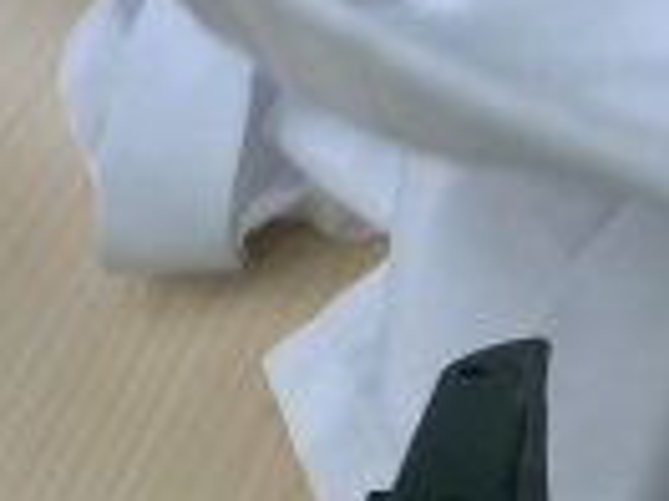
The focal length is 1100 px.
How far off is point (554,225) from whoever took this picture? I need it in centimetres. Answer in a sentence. It's about 11.4 cm away.
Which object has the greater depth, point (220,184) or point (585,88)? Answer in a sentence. Point (220,184) is further away.
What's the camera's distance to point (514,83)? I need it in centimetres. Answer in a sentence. Point (514,83) sits about 8.6 cm away.
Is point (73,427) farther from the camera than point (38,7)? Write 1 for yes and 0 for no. 0
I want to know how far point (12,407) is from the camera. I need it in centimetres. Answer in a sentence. The camera is 32.4 cm from point (12,407).
